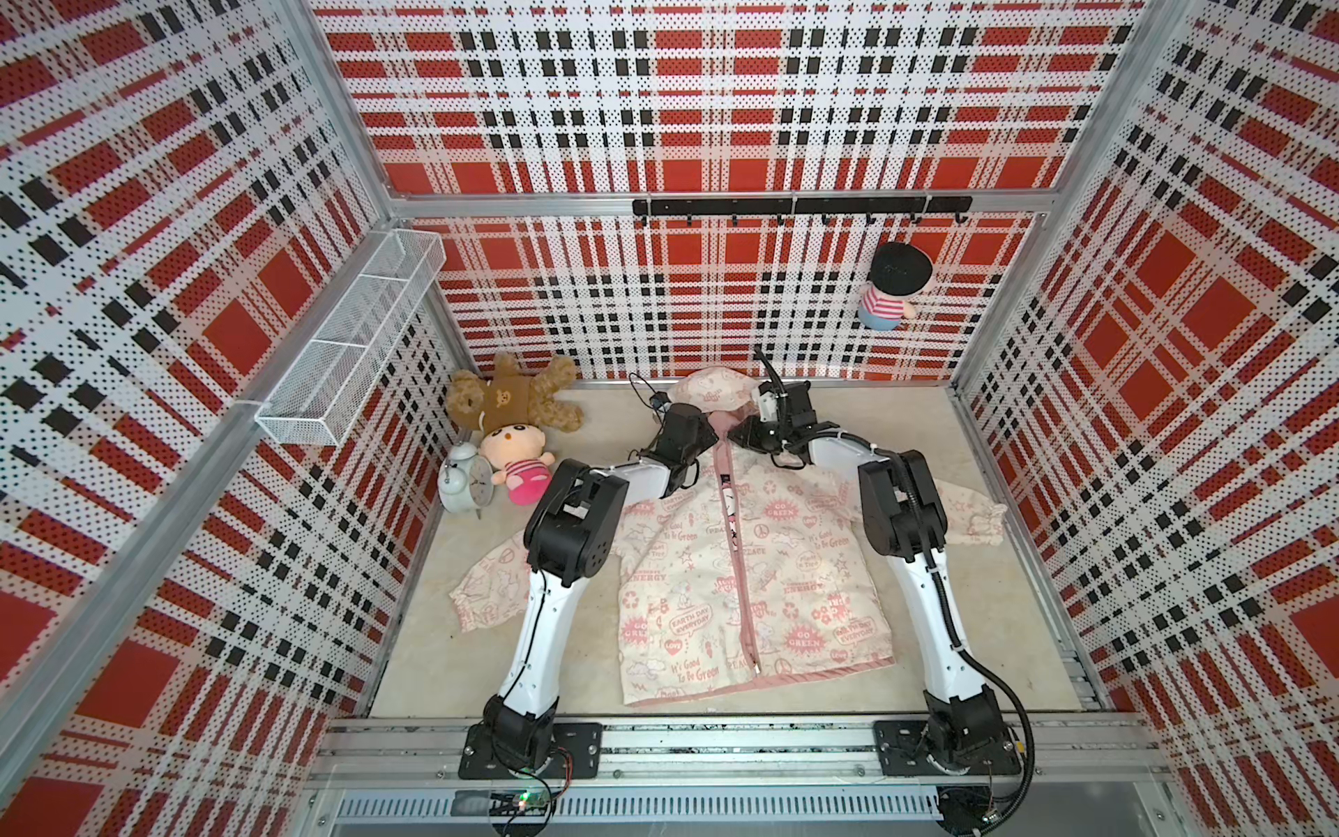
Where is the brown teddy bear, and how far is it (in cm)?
(474, 402), 107.5 cm
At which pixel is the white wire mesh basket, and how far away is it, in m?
(318, 400), 0.695 m
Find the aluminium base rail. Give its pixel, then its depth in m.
(416, 758), 0.761 m
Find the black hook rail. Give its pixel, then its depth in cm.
(962, 206), 90.3 cm
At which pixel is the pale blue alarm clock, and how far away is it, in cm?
(465, 480), 93.0 cm
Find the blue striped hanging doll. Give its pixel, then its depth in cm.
(899, 270), 94.0 cm
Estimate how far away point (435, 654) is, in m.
0.83
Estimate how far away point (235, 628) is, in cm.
62.6
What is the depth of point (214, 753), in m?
0.59
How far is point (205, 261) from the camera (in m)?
0.59
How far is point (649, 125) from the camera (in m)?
0.83
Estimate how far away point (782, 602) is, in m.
0.90
